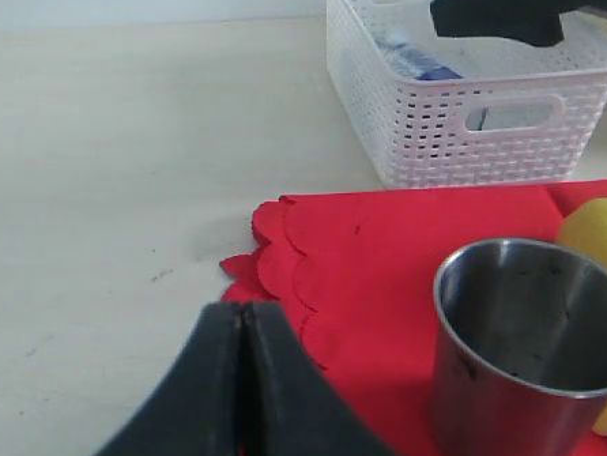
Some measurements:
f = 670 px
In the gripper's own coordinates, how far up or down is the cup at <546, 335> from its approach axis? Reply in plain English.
The up/down move of the end effector in its own frame that lines it up with the cup at <546, 335> is 95mm down.
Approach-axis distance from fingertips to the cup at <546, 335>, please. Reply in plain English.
Roughly 146mm ahead of the tips.
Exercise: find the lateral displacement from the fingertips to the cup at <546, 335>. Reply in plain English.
129mm to the right to line up with the cup at <546, 335>.
